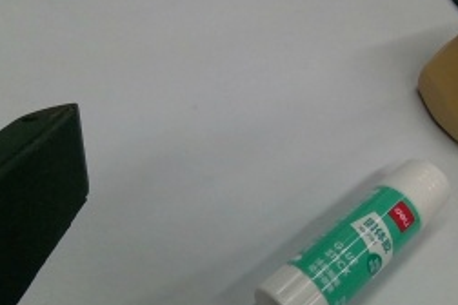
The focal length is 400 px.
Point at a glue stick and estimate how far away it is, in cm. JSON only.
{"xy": [308, 291], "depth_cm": 13.5}
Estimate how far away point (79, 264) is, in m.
0.147
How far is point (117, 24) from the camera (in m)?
0.222
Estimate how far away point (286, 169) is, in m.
0.190
